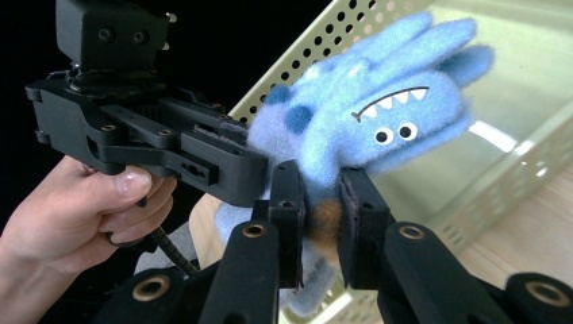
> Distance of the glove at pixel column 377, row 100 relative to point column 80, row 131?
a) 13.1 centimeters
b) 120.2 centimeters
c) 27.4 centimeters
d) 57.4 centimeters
a) 13.1 centimeters
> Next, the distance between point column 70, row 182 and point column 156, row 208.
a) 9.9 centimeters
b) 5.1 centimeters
b) 5.1 centimeters
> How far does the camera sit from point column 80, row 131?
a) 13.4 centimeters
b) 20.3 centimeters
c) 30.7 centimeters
a) 13.4 centimeters
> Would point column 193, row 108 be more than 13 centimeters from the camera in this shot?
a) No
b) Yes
b) Yes
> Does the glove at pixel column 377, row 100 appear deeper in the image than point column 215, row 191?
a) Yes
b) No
b) No
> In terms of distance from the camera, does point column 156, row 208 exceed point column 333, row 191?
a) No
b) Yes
b) Yes
